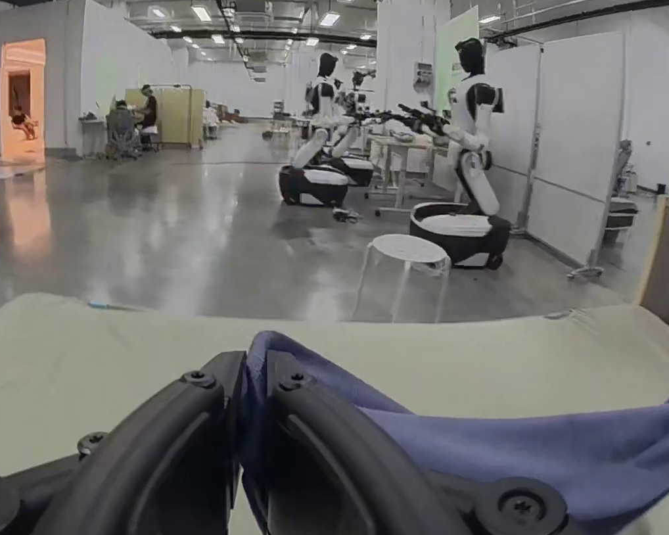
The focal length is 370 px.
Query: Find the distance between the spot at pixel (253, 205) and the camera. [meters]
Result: 3.75 meters.
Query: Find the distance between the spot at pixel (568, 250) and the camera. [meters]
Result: 2.82 meters.
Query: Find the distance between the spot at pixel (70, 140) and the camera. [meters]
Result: 5.32 meters.
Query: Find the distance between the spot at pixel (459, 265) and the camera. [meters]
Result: 2.62 meters.
